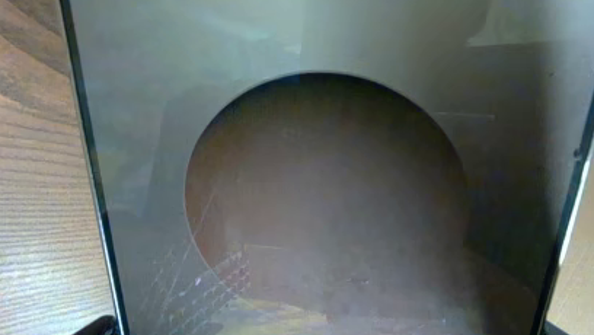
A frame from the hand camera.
**Question:** what is distance between point [482, 107] and point [26, 217]
Answer in centimetres.
**Answer:** 25.4

**Question:** Which is the far one, point [26, 217] or point [371, 5]?
**Answer:** point [26, 217]

**Question:** Who is nearer to the camera, point [389, 163] or point [24, 216]?
**Answer:** point [389, 163]

**Question:** Work out how far point [482, 107] is from the camera's viewpoint. Answer in centimetres.
**Answer:** 7.2

**Question:** distance point [152, 310] and point [24, 216]
Answer in centimetres.
**Answer:** 20.1

**Question:** distance from camera to point [226, 89] (centimetres)?
**Answer:** 7.5

**Question:** what depth is point [152, 310] at
Answer in centimetres.
**Answer:** 9.0

